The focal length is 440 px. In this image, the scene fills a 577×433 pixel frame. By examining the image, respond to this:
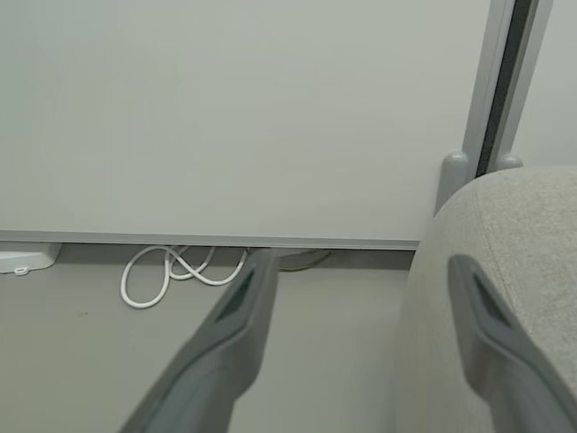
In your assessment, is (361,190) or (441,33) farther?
(361,190)

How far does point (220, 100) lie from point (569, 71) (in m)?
0.473

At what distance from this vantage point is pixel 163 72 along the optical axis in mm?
608

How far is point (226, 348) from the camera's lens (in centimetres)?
7.7

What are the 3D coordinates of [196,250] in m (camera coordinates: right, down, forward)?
(-0.169, 0.064, 0.837)

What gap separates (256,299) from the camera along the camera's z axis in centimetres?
9.0

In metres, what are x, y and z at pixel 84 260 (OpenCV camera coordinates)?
(-0.362, 0.081, 0.836)

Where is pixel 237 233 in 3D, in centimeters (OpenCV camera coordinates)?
(-8.3, 2.9, 73.4)

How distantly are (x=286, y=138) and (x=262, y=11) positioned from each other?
0.164 meters

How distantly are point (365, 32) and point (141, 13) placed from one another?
0.273 m

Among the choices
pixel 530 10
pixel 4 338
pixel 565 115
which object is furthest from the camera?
pixel 4 338

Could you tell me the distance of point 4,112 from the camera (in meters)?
0.666

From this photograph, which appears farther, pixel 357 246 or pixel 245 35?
pixel 357 246

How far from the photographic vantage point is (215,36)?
574mm

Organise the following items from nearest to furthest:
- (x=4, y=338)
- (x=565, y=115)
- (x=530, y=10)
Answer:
(x=530, y=10) < (x=565, y=115) < (x=4, y=338)

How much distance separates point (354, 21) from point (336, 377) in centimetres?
46.7

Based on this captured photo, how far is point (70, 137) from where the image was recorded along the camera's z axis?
26.57 inches

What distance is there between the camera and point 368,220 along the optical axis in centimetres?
69.4

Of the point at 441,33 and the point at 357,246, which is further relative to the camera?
the point at 357,246

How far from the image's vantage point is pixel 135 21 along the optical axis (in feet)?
1.894

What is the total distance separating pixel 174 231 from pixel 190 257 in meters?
0.085

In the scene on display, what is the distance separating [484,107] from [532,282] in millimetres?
423

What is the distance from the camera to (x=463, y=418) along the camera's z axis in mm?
204
